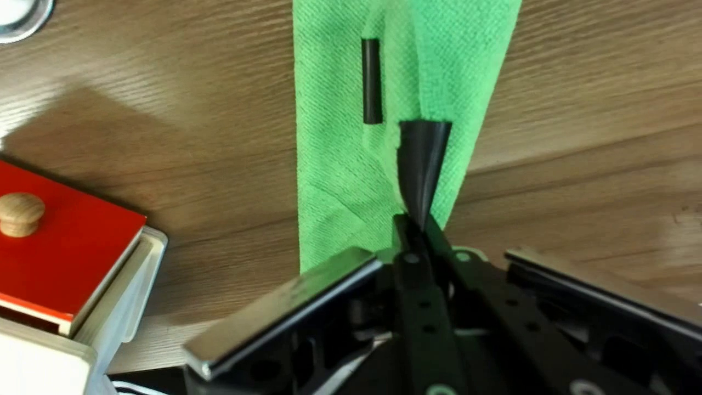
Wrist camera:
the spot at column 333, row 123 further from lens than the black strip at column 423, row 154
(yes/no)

yes

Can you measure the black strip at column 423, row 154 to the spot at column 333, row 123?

10.1 centimeters

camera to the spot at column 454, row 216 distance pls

28.9 centimeters

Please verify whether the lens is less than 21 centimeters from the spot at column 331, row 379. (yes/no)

yes

